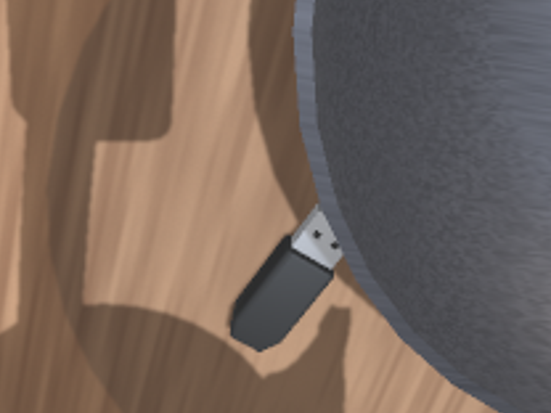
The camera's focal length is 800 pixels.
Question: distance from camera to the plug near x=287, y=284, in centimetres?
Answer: Roughly 19.5 centimetres from the viewpoint.

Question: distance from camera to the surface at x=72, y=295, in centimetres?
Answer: Roughly 20.8 centimetres from the viewpoint.

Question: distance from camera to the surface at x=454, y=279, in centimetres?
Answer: Roughly 17.3 centimetres from the viewpoint.

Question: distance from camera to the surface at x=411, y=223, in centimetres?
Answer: Roughly 16.8 centimetres from the viewpoint.

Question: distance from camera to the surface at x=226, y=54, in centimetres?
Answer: Roughly 18.0 centimetres from the viewpoint.

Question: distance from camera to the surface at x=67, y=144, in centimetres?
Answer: Roughly 18.9 centimetres from the viewpoint.

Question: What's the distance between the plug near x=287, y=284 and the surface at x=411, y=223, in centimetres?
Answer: Best guess: 4.0 centimetres.

